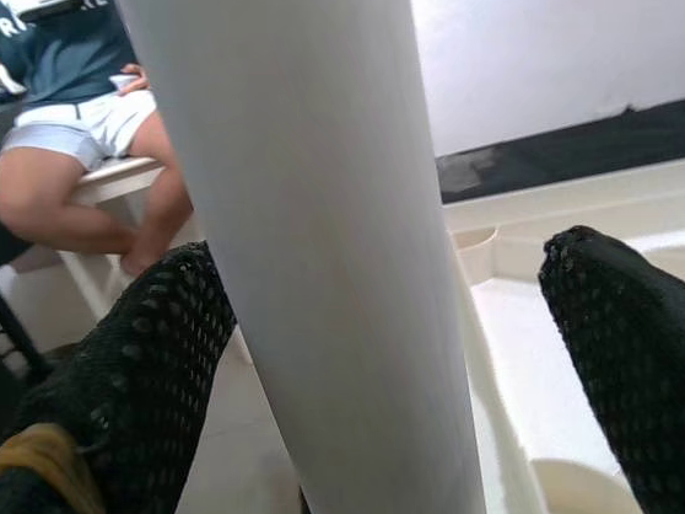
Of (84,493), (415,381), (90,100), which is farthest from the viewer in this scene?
(90,100)

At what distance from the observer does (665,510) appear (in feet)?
0.208

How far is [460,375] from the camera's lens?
0.281 ft

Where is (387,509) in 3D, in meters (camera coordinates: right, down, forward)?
(0.008, 0.044, 0.087)

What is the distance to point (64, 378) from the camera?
0.062m

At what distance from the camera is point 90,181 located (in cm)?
96.3

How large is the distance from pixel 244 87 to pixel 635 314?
0.061m

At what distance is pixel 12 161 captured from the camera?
0.927m

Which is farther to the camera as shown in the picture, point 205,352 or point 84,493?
point 205,352

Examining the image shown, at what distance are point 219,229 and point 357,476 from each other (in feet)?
0.160

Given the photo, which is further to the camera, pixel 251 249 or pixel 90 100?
pixel 90 100

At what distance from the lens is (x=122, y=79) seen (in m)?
1.028

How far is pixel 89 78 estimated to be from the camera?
1.016 m

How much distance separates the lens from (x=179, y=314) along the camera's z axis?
0.077 meters

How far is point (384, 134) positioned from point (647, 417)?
5.0cm

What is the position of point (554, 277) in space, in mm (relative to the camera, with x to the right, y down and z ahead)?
(39, 4, 91)

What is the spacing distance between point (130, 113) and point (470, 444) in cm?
104.1
